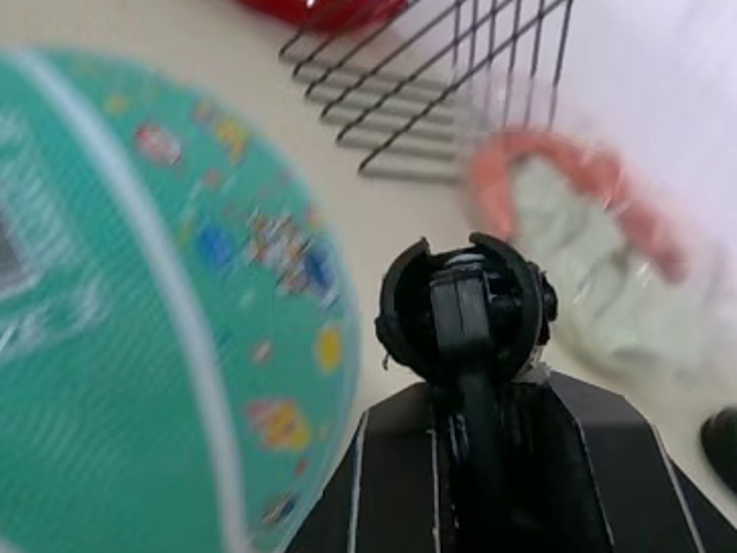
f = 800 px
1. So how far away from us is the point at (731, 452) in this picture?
464 millimetres
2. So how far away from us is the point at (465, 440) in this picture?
83 millimetres
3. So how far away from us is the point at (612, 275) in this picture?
512 millimetres
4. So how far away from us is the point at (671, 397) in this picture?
476 millimetres
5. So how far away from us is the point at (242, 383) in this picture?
189 millimetres
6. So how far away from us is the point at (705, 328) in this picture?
531 millimetres
